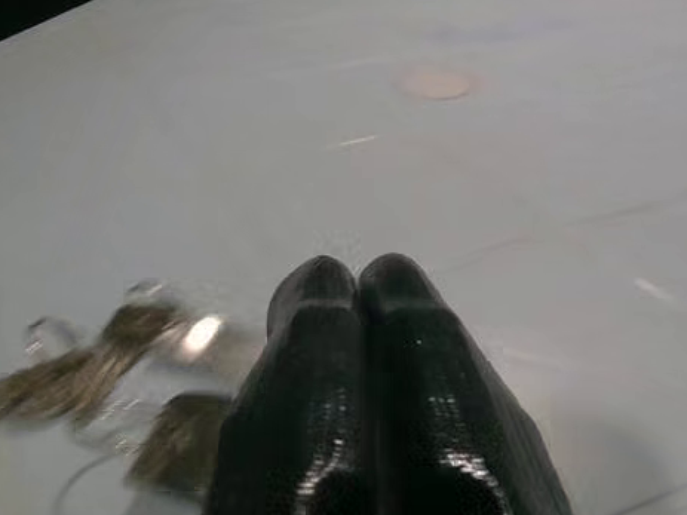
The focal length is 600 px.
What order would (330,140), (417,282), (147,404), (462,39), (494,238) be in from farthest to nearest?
(462,39) → (330,140) → (494,238) → (147,404) → (417,282)

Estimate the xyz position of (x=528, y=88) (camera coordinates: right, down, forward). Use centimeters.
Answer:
(11.1, -10.2, 36.6)

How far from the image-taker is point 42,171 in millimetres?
302

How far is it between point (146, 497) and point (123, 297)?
0.083m

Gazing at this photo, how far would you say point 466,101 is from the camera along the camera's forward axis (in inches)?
13.92

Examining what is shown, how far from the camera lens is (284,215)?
263 mm

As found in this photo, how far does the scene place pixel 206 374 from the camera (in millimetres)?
187

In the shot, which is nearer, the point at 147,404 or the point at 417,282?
the point at 417,282

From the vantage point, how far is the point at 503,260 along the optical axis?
0.769 ft

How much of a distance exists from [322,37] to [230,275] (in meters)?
0.289

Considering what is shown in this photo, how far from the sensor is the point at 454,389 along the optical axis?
0.065m

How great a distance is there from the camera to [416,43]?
1.434ft

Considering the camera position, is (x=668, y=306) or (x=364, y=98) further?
(x=364, y=98)

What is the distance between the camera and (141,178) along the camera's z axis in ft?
0.957

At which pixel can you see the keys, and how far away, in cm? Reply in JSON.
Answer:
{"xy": [83, 377], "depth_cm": 18.8}

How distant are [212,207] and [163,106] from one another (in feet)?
0.418

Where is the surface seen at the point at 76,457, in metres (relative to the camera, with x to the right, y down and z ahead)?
(-0.075, 0.056, 0.166)

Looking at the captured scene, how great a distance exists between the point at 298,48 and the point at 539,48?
0.170 metres
